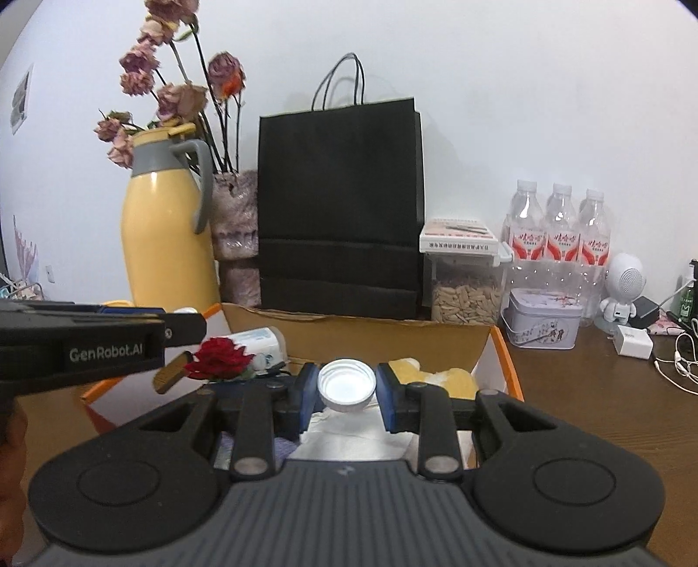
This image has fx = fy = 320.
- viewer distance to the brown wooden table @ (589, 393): 11.4 in
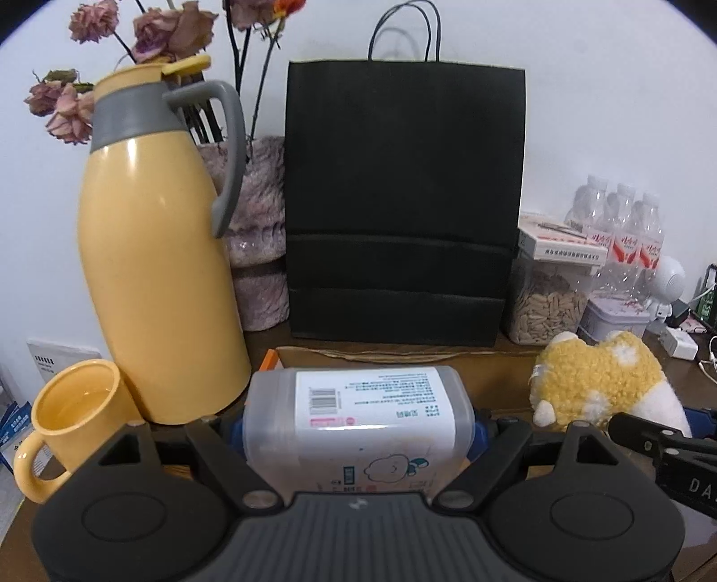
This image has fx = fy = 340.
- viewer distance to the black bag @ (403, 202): 13.0 in
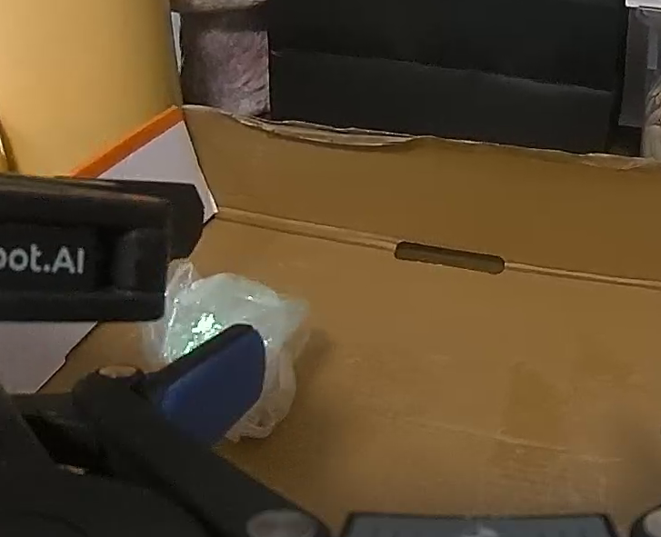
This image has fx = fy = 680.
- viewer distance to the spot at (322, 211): 14.9 in
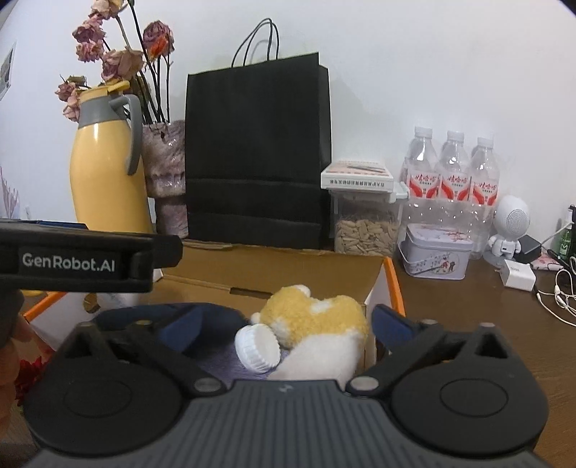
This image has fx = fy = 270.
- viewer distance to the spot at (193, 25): 17.4 in
